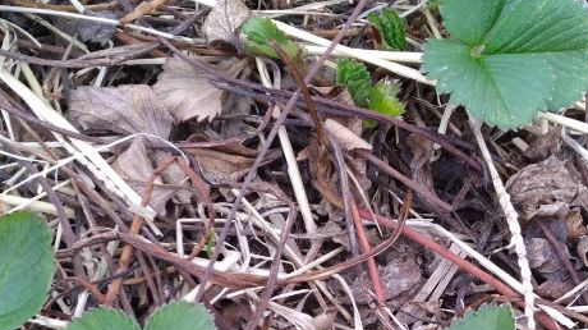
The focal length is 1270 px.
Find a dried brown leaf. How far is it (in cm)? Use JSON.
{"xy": [119, 110], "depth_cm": 58.1}
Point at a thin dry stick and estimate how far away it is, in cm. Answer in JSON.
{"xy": [325, 54], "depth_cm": 58.1}
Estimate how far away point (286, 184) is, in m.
0.585
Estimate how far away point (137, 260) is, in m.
0.560
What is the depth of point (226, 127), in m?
0.593
